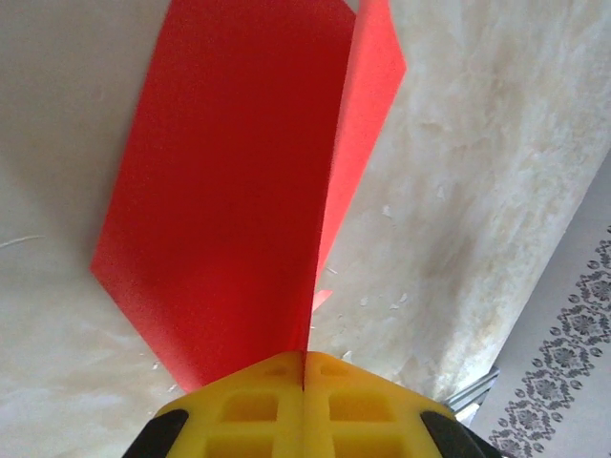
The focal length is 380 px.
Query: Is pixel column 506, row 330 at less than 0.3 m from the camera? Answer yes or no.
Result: no
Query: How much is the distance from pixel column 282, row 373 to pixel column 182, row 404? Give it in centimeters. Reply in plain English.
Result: The Euclidean distance from pixel column 282, row 373 to pixel column 182, row 404 measures 2.1 cm.
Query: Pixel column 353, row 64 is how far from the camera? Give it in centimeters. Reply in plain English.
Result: Pixel column 353, row 64 appears at a camera distance of 12.3 cm.
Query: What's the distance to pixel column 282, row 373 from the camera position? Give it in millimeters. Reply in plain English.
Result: From the viewpoint of this photo, pixel column 282, row 373 is 78 mm away.
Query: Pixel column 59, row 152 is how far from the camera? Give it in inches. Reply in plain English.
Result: Pixel column 59, row 152 appears at a camera distance of 3.3 in.
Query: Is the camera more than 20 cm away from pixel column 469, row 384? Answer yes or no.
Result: yes
